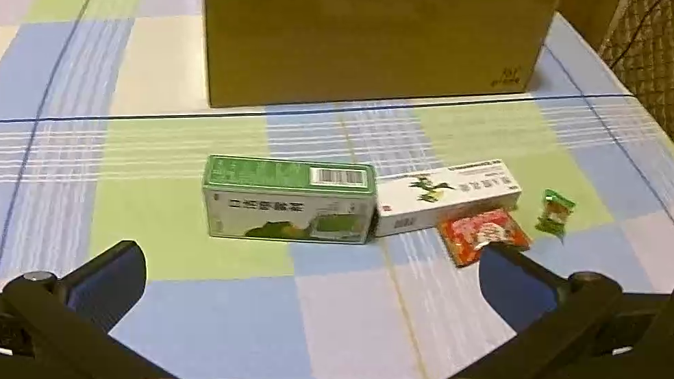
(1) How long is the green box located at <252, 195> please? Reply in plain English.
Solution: 0.116 m.
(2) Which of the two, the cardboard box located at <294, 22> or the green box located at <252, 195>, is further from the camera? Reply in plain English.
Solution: The cardboard box sits farther back.
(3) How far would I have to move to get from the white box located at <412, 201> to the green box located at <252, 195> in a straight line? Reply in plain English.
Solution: Estimated: 0.122 m.
